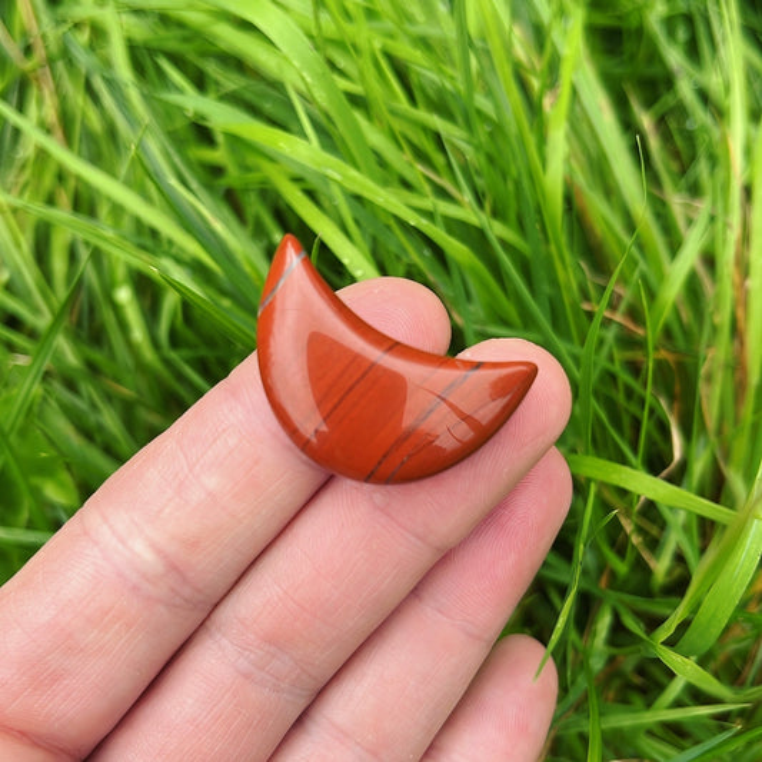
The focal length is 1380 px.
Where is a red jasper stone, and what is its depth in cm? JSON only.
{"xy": [369, 383], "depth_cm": 17.5}
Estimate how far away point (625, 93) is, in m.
0.223
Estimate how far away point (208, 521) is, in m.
0.183
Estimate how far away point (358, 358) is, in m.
0.175
